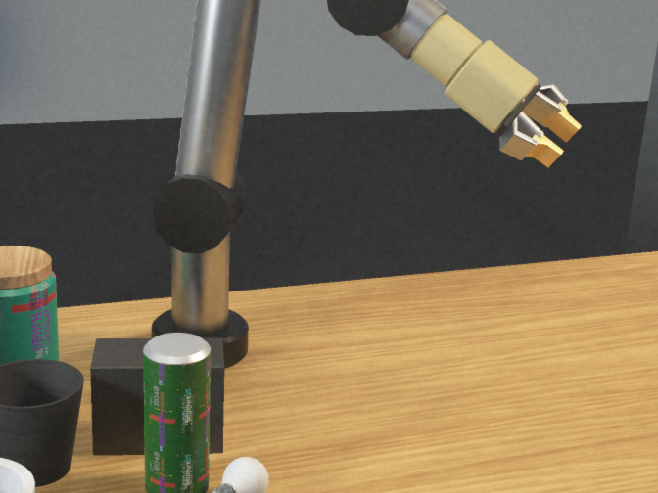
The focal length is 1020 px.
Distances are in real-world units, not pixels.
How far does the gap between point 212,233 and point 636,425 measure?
45.3 centimetres

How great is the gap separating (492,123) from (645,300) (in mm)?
457

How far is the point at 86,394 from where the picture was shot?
99.2cm

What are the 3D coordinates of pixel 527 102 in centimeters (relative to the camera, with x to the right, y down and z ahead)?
(18.9, -13.8, 97.9)

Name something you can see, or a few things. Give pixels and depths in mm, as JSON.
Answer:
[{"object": "cup", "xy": [32, 426], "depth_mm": 807}, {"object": "jar", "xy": [9, 307], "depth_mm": 911}, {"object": "can", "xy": [176, 414], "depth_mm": 793}]

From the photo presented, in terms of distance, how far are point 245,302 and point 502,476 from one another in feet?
1.447

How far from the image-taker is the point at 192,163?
996 millimetres

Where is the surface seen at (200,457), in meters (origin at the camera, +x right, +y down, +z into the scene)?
(-0.104, 0.170, 0.817)

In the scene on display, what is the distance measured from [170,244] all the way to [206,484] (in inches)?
10.72

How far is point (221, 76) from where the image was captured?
3.162 feet

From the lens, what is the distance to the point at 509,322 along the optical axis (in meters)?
1.218

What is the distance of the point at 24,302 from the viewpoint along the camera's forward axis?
916 millimetres

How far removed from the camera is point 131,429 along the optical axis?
2.898 ft

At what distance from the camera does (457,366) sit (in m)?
1.098

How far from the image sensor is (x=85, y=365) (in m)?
1.051
